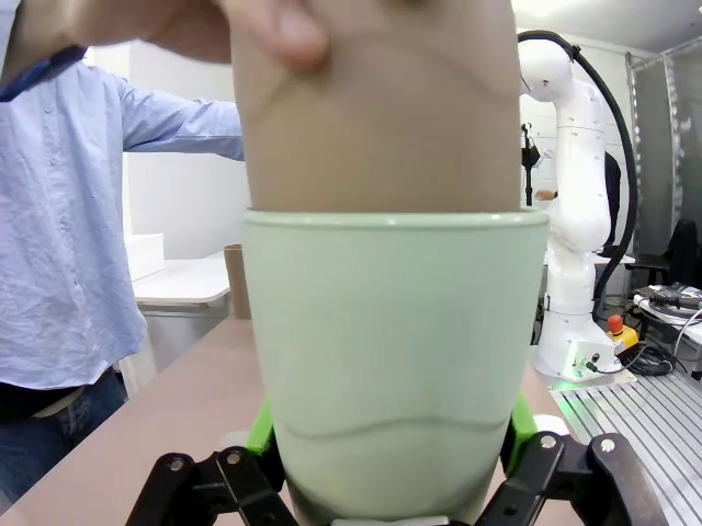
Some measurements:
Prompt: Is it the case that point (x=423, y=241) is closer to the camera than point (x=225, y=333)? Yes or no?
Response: yes

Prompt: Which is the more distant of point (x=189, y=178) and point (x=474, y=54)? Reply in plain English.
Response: Depth comparison of point (x=189, y=178) and point (x=474, y=54): the farther is point (x=189, y=178).

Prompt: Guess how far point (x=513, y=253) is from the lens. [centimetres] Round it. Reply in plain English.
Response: The photo places point (x=513, y=253) at a depth of 7 centimeters.

